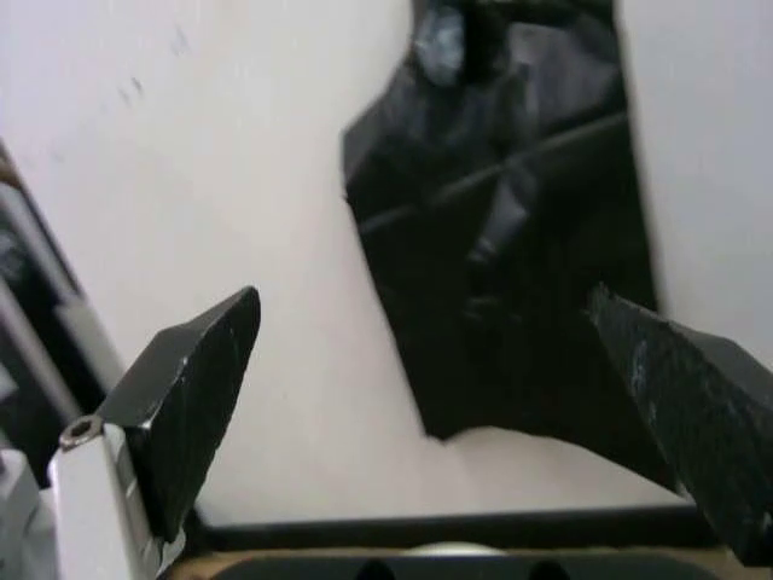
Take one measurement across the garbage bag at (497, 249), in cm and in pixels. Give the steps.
Physical size ≈ 27.7 cm
Opposite edges: (370, 269), (643, 228)
Size in pixels = √((643 − 370)² + (269 − 228)²) = 276 px
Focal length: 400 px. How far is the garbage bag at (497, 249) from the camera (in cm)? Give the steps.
Depth = focal length × physical size / size in pixels = 400 × 27.7 / 276 = 40.1 cm
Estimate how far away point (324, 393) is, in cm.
63.0
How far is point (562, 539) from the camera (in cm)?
57.5
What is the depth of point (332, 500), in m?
0.715
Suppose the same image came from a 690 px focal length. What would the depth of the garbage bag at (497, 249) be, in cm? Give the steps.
Depth = focal length × physical size / size in pixels = 690 × 27.7 / 276 = 69.2 cm
